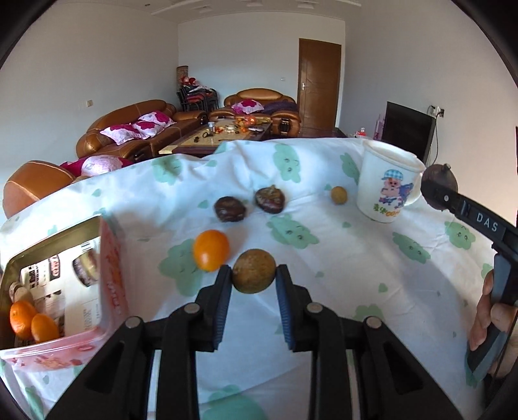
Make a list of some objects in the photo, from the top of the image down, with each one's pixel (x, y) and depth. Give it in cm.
1. brown wooden door: [319, 65]; 299.8 cm
2. pink and white pillow: [247, 106]; 302.8 cm
3. pink and white pillow: [159, 118]; 240.4 cm
4. brown leather sofa: [287, 123]; 294.0 cm
5. pink and white pillow: [147, 129]; 206.9 cm
6. pink and white pillow: [121, 134]; 171.3 cm
7. brown leather sofa: [92, 142]; 158.4 cm
8. wooden coffee table: [194, 143]; 154.2 cm
9. pink and white pillow: [93, 166]; 91.6 cm
10. white cartoon mug: [389, 179]; 20.2 cm
11. small orange citrus fruit: [211, 249]; 18.3 cm

